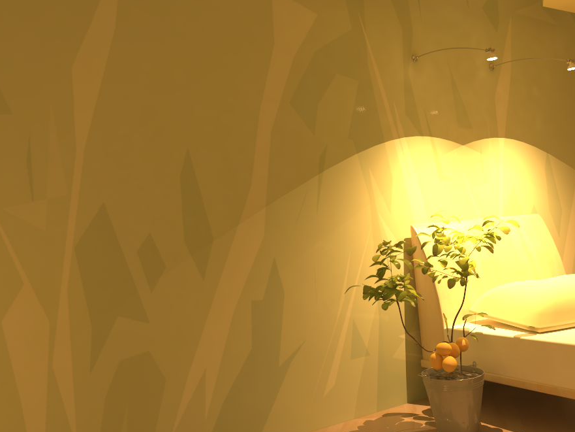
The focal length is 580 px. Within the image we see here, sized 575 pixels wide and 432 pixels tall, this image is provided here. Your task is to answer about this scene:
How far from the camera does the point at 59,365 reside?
7.00 feet

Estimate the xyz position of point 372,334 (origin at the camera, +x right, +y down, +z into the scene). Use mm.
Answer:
(417, 580, 2850)

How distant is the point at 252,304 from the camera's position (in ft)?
8.33

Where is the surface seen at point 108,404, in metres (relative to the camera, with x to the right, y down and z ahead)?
(-0.67, 0.71, 2.21)

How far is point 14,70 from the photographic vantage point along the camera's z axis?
2125 mm

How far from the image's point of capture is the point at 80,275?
219 cm

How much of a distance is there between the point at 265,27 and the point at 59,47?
0.93 meters

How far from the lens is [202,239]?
2443mm

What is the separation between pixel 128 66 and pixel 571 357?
6.83 ft

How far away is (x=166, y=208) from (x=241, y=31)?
884 millimetres

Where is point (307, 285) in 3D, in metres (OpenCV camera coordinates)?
(0.09, 0.32, 2.68)

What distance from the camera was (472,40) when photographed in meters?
3.38

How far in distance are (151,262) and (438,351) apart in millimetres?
1227

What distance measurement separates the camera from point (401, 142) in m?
3.04

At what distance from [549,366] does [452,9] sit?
206 cm

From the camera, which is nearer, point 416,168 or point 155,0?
point 155,0

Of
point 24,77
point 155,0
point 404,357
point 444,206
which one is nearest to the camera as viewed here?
point 24,77

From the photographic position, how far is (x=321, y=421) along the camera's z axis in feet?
8.75

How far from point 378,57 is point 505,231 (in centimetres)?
114

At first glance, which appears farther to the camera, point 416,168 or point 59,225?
point 416,168

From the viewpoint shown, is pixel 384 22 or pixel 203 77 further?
pixel 384 22

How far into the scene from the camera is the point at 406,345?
9.69 feet

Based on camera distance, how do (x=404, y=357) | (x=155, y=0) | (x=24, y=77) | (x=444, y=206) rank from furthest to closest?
(x=444, y=206), (x=404, y=357), (x=155, y=0), (x=24, y=77)
